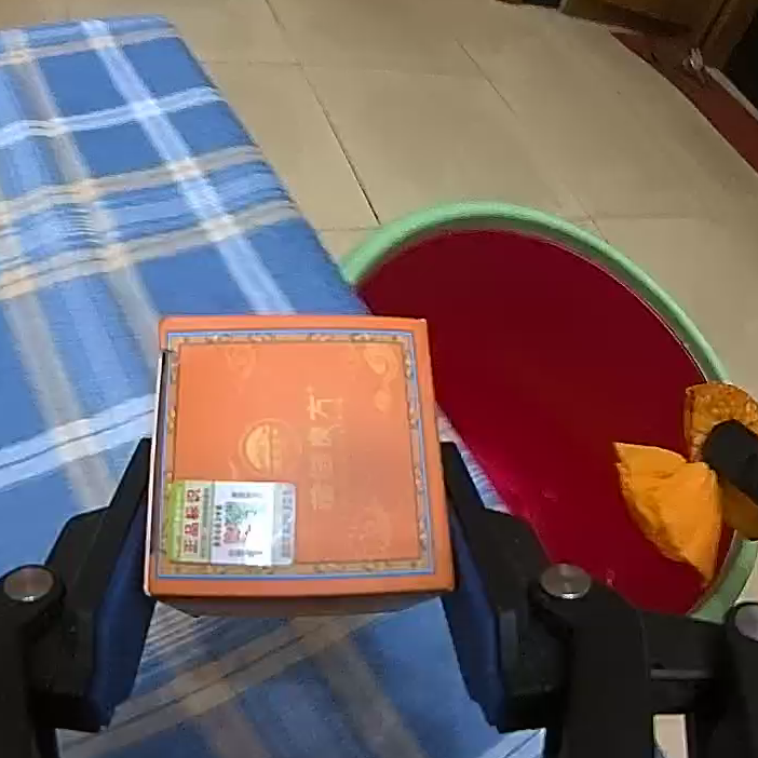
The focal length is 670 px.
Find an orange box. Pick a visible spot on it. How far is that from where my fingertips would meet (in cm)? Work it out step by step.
Where the fingertips would meet: at (304, 460), depth ≈ 13.1 cm
Orange box: at (299, 496), depth ≈ 9.6 cm
Forward = object depth - fingertip depth = 9.6 - 13.1 = -3.5 cm
Right of the fingertips ≈ -0.1 cm
Down from the fingertips ≈ -0.4 cm
Total distance = √(forward² + right² + down²) = √((-3.5)² + (-0.1)² + (-0.4)²) = 3.5 cm
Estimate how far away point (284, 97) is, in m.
1.300
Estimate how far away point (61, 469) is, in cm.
18.7
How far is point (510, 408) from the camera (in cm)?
45.2
